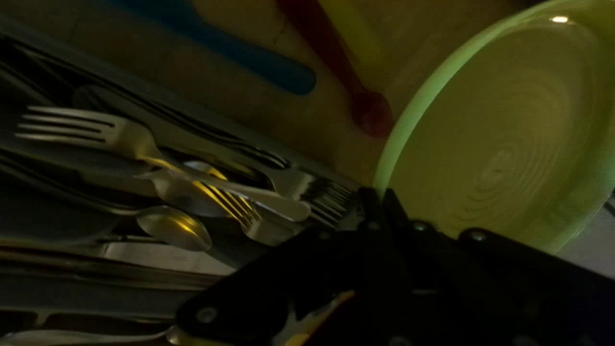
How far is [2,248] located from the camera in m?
0.241

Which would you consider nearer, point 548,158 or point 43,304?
point 548,158

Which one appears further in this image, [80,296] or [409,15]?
[80,296]

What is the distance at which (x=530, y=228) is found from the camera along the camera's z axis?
0.772 feet

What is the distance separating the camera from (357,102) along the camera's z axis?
0.933 ft

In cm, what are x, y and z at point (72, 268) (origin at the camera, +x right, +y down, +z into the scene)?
(-18.6, 7.4, 27.7)

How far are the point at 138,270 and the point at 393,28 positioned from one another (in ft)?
0.947

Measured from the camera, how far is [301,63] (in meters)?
0.251

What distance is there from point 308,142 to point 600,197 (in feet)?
0.653

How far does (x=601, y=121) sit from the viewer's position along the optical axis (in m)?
0.203

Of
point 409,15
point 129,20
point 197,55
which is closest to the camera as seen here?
point 129,20

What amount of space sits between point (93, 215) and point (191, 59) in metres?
0.137

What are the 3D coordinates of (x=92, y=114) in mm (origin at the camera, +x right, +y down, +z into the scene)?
(-108, -30, 176)

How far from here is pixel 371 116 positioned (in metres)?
0.294

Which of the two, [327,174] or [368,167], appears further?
[368,167]

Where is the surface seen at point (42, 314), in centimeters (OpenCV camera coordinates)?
(-19.8, 10.4, 26.2)

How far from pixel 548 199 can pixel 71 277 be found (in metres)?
0.354

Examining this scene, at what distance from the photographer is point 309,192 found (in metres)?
0.273

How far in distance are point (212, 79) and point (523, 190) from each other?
8.44 inches

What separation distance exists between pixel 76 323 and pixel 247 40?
261 millimetres

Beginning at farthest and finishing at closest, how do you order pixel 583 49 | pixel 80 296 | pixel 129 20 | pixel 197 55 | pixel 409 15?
pixel 80 296 > pixel 409 15 > pixel 197 55 > pixel 129 20 > pixel 583 49

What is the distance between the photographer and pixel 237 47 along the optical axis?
22.6cm

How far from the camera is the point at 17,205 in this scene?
0.224m
